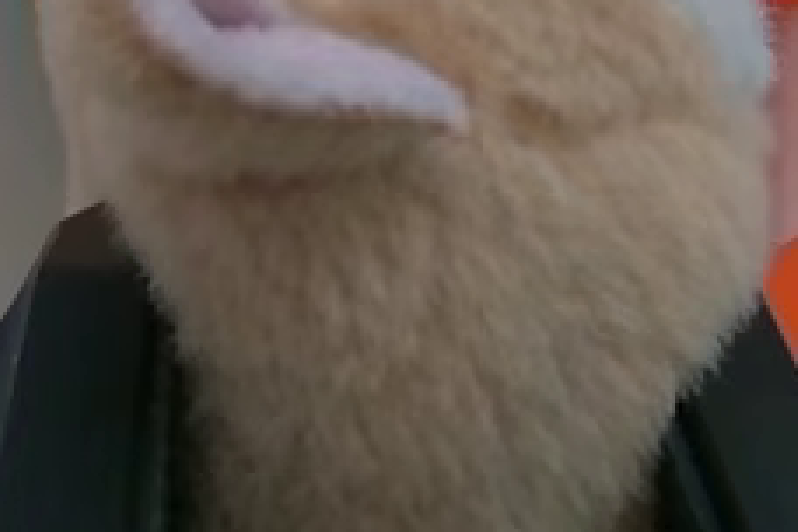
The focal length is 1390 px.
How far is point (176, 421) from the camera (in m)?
0.069
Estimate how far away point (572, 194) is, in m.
0.066
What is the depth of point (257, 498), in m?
0.067
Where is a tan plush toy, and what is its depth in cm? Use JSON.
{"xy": [414, 348], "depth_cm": 6.4}
